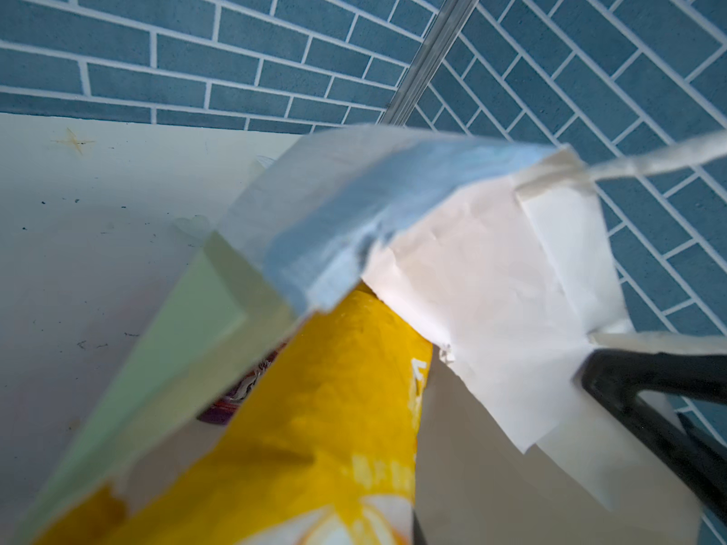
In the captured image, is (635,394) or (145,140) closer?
(635,394)

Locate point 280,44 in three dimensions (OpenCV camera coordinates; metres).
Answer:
(-0.105, -0.268, 0.412)

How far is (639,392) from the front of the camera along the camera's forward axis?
0.091 metres

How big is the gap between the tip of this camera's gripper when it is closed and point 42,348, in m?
0.266

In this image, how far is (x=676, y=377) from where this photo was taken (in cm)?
8.3

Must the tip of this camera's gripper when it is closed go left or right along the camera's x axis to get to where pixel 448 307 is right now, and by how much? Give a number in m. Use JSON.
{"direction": "right", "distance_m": 0.029}

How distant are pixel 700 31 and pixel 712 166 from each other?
139 millimetres

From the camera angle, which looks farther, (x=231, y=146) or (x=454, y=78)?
(x=454, y=78)

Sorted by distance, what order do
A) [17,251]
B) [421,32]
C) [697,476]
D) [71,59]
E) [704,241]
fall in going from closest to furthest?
[697,476], [17,251], [71,59], [704,241], [421,32]

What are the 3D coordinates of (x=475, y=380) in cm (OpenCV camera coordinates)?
(4.3, 3.9, 11.5)

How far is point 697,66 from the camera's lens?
36.7 centimetres

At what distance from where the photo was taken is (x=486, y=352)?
110mm

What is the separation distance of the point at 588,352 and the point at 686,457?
34mm

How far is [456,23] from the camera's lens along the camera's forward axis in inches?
20.90

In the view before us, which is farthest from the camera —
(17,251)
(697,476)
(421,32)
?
(421,32)

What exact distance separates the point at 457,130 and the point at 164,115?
1.499ft

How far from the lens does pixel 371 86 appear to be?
561 mm

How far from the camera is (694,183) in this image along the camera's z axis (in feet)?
1.245

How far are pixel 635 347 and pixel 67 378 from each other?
32.7cm

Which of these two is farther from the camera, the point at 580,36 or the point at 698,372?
the point at 580,36

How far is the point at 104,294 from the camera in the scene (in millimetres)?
257

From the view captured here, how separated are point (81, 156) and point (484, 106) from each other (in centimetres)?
55.1

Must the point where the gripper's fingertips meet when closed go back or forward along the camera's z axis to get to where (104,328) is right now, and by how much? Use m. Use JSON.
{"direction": "forward", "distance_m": 0.154}

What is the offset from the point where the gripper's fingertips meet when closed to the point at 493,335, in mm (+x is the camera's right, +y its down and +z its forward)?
(46, -37, 16)

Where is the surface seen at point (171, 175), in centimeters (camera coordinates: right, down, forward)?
(-21.3, -9.9, 35.1)

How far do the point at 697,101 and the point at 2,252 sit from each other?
2.295 feet

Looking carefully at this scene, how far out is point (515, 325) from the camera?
4.04 inches
